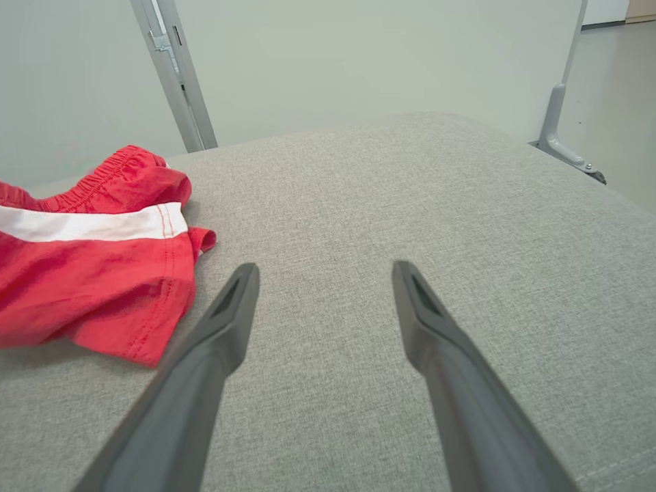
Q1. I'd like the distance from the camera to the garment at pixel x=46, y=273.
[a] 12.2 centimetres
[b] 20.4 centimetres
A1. [b] 20.4 centimetres

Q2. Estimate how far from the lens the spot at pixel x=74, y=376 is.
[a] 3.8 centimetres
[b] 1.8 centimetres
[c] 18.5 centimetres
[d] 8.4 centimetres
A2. [c] 18.5 centimetres

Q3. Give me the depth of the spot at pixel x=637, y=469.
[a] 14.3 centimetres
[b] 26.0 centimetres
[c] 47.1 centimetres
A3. [a] 14.3 centimetres

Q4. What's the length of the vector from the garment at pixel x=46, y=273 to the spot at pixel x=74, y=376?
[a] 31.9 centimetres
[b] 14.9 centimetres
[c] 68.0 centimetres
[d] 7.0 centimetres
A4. [d] 7.0 centimetres

